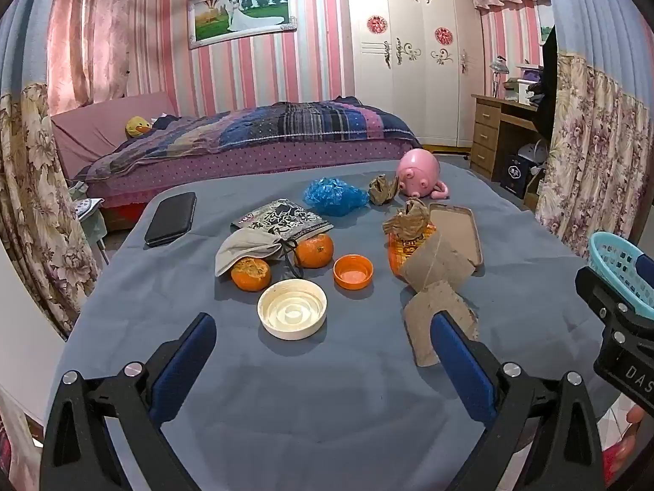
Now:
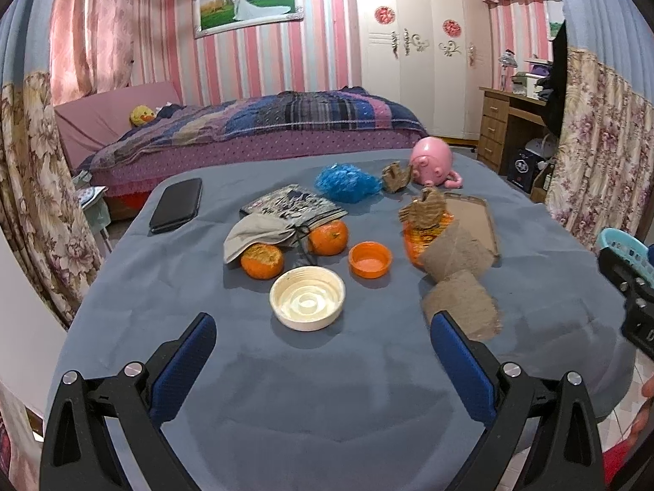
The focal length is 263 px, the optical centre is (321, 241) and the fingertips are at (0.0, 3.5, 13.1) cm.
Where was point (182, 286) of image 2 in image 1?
[176, 298]
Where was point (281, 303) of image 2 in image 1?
[268, 314]
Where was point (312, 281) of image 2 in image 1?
[297, 293]
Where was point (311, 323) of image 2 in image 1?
[296, 332]
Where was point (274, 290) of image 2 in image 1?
[261, 302]
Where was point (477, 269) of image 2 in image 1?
[456, 279]
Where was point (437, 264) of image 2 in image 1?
[417, 275]
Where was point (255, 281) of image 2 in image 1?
[244, 293]
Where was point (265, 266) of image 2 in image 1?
[253, 279]
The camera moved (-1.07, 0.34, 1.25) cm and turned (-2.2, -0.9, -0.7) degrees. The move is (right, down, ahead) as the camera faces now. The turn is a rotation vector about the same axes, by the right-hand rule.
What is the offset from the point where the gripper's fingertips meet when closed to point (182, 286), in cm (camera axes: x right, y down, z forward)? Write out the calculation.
Match in image 1: (176, 298)
Lens distortion: too large to triangulate
Depth ≈ 24.6 cm
Right of the camera ≈ -14.6 cm
Down from the camera ≈ 4.7 cm
From the fingertips = (right, down, depth) - fingertips = (-14.6, 4.7, 24.6) - (0.0, 3.5, 13.1) = (-14.6, 1.2, 11.5) cm
Between the fingers? no
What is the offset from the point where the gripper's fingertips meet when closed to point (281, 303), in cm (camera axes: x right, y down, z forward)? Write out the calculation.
Match in image 1: (268, 314)
Lens distortion: small
Corrected for the turn = (268, 314) rotated by (2.2, 0.9, 0.7) degrees = (272, 302)
Disparity in x = 272 - 281 = -9 px, too small to triangulate
Depth ≈ 21.5 cm
Right of the camera ≈ -3.4 cm
Down from the camera ≈ 5.2 cm
From the fingertips = (right, down, depth) - fingertips = (-3.4, 5.2, 21.5) - (0.0, 3.5, 13.1) = (-3.4, 1.7, 8.4) cm
Between the fingers? no
